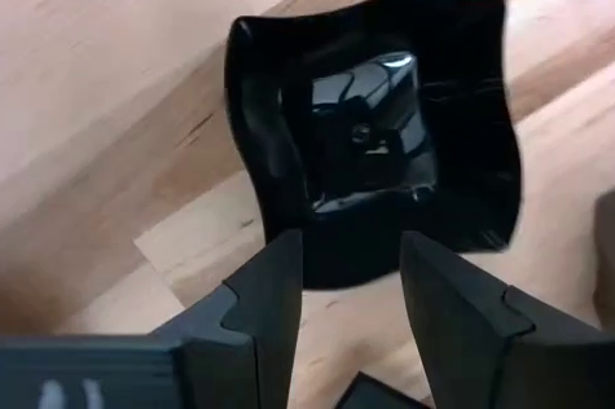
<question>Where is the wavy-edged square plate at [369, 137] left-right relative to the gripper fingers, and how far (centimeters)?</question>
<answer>0.6 cm right</answer>
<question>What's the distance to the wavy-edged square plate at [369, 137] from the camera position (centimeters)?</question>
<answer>14.0 cm</answer>
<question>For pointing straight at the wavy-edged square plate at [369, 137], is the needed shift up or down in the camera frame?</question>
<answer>Up</answer>
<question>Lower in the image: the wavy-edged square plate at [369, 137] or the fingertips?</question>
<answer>The fingertips</answer>
